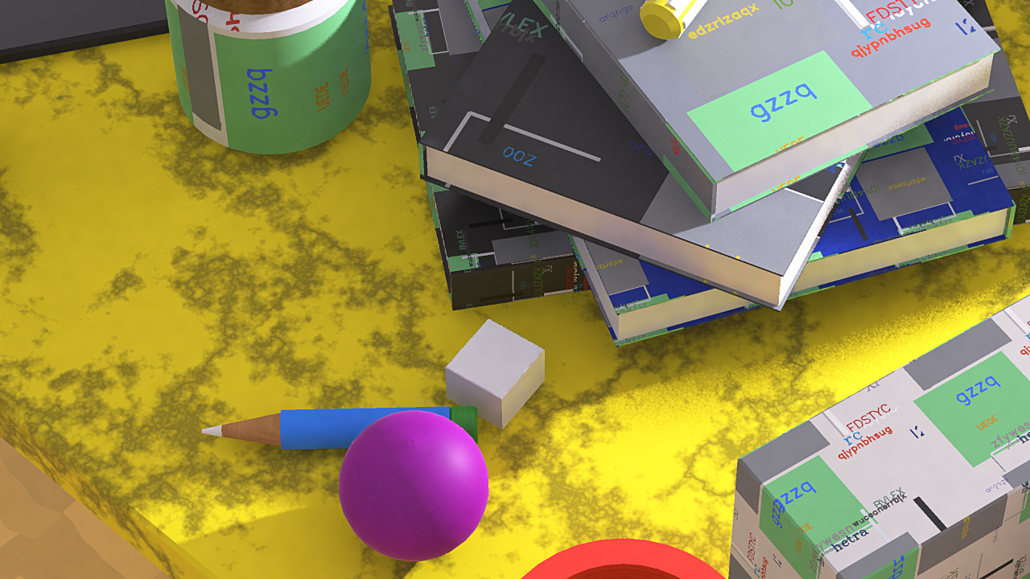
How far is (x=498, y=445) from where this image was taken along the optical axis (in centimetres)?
123.4

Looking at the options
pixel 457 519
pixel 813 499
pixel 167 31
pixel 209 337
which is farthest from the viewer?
pixel 167 31

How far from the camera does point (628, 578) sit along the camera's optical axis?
1179 millimetres

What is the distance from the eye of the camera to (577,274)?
1270 millimetres

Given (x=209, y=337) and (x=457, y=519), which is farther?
(x=209, y=337)

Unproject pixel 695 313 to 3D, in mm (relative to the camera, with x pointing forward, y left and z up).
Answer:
(1235, -71, -9)

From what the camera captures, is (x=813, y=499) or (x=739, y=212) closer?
(x=813, y=499)

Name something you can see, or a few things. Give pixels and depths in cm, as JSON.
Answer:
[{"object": "ball", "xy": [414, 486], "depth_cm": 116.0}]

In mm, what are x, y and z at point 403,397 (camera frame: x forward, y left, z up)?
(1248, 44, -43)

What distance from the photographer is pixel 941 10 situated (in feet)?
4.081

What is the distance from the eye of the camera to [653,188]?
1.222 meters

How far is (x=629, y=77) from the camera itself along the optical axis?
122.6 cm

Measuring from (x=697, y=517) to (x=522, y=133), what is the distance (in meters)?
0.166

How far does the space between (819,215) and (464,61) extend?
0.599 ft

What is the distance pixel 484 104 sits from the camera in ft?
4.099

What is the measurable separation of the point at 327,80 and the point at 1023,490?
1.406ft

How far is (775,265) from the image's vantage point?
119.8cm

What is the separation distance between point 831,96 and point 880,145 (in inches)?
2.20
